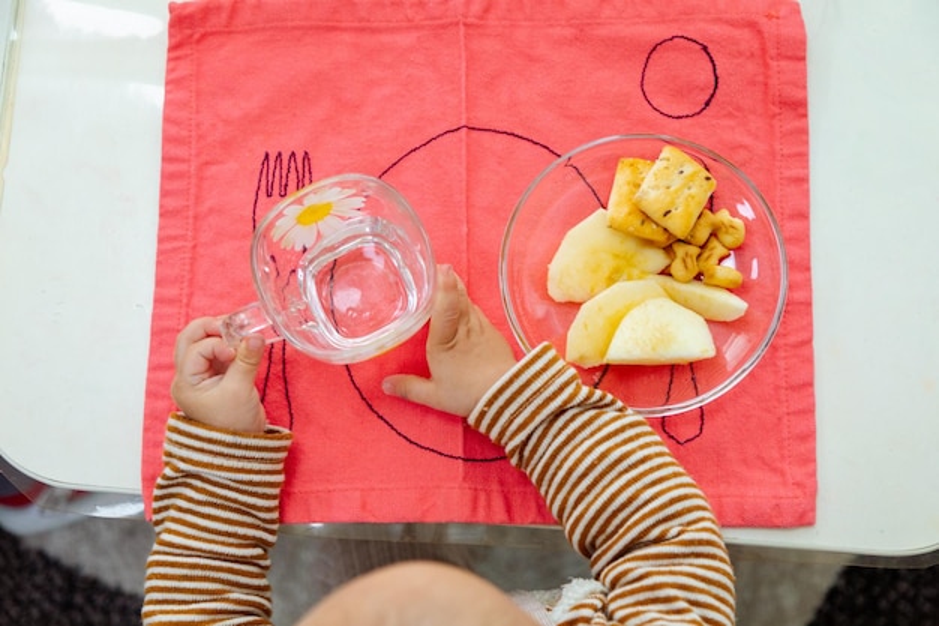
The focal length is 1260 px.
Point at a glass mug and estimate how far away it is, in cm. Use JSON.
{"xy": [339, 272], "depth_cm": 74.1}
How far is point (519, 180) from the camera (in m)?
0.757
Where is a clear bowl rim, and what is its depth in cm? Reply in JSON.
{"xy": [753, 191], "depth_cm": 73.2}
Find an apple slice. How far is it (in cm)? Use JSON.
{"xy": [599, 260], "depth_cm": 72.3}
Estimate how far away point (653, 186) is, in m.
0.709
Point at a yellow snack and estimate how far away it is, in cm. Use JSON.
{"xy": [675, 191], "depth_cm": 70.7}
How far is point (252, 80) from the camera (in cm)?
76.6
